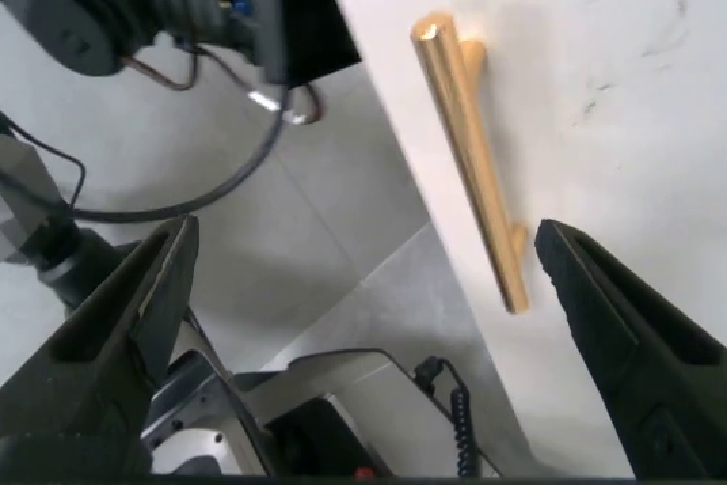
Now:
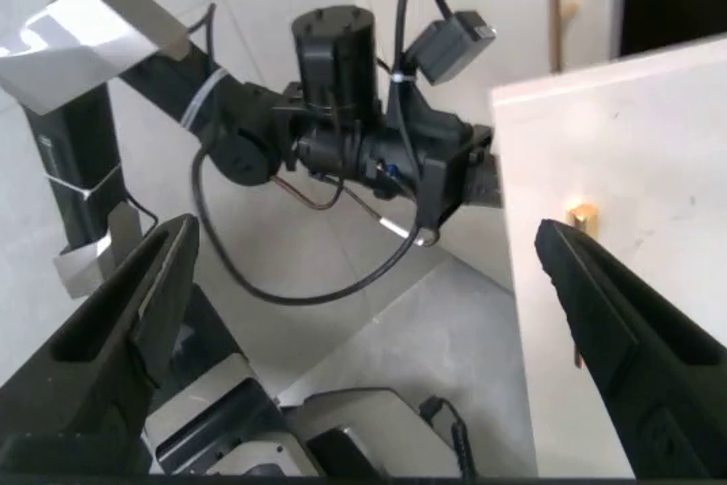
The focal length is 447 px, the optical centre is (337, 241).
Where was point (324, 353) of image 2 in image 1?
[319, 311]
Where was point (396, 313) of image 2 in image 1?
[395, 264]
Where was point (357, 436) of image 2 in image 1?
[342, 406]
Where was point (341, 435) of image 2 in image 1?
[324, 405]
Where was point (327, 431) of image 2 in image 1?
[309, 401]
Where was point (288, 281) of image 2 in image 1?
[264, 236]
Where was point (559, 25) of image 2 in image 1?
out of view
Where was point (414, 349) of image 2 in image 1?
[413, 305]
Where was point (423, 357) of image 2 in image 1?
[423, 314]
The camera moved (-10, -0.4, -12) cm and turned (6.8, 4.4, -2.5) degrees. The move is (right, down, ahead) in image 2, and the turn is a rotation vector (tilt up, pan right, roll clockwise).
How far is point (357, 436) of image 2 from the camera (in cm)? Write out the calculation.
Match in image 1: (342, 406)
Lens distortion: small
Corrected for the turn = (342, 406) rotated by (-6.8, -4.4, 2.5) degrees = (298, 469)
Disparity in x = 298 - 357 = -59 px
Pixels from centre = 298 - 337 = -39 px
Depth = (focal length * move right - pixels from centre * move ahead) / disparity = (447 * (-10) - (-39) * (-12)) / (-59) = (-4470 - 468) / (-59) = -4938 / (-59) = 83.7 cm
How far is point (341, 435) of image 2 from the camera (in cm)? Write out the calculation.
Match in image 1: (324, 405)
Lens distortion: small
Corrected for the turn = (324, 405) rotated by (-6.8, -4.4, 2.5) degrees = (279, 468)
Disparity in x = 279 - 341 = -62 px
Pixels from centre = 279 - 337 = -58 px
Depth = (focal length * move right - pixels from centre * move ahead) / disparity = (447 * (-10) - (-58) * (-12)) / (-62) = (-4470 - 696) / (-62) = -5166 / (-62) = 83.3 cm
